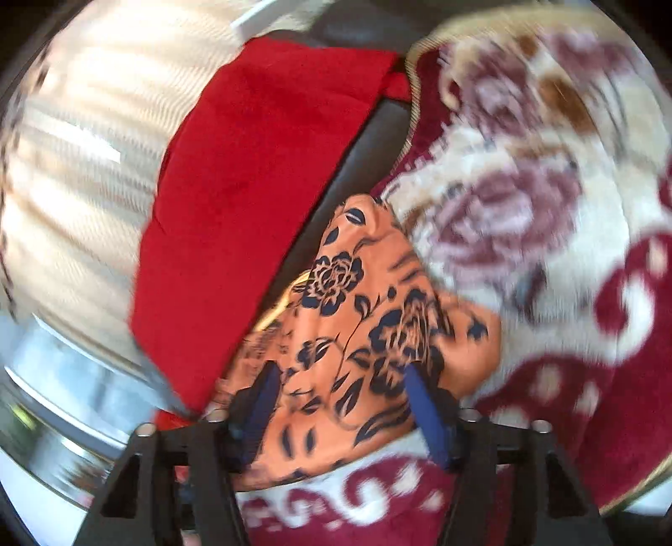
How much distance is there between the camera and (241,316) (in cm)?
56.5

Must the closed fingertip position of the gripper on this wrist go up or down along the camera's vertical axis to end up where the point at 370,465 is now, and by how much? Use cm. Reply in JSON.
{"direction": "down", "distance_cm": 8.9}

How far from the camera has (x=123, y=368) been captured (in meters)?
1.086

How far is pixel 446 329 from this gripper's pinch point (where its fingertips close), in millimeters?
70

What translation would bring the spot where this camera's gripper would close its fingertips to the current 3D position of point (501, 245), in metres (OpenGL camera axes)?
(0.116, 0.070, -0.028)

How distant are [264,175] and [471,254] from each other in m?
0.425

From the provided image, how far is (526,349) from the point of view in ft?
0.381

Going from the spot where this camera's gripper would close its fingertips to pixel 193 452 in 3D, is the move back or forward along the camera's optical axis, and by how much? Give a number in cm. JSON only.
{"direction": "back", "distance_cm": 7.3}

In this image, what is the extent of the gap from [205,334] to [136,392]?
3.448 ft

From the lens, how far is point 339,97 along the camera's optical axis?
1.162 ft

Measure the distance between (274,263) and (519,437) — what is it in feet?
1.633

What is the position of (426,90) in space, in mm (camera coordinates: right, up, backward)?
(132, 307, -288)

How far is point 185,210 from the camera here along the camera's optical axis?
0.555 metres

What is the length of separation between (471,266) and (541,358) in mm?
87

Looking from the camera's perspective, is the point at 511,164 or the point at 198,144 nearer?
the point at 511,164

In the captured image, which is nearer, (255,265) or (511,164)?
(511,164)

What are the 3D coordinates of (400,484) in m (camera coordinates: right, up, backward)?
(0.040, -0.125, -0.131)

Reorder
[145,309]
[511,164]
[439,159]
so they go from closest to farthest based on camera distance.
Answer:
1. [511,164]
2. [439,159]
3. [145,309]

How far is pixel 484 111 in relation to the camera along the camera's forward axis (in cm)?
20.7

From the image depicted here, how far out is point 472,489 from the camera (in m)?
0.044

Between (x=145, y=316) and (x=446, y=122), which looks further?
(x=145, y=316)

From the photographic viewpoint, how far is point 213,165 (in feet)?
1.587

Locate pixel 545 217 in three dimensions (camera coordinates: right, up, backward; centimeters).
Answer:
(14.2, 5.2, -13.0)

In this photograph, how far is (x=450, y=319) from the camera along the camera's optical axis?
0.515 feet

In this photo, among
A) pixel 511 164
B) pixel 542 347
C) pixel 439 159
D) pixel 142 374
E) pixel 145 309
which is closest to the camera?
pixel 542 347

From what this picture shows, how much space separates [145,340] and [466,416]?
3.571 ft

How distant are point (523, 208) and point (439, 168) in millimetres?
144
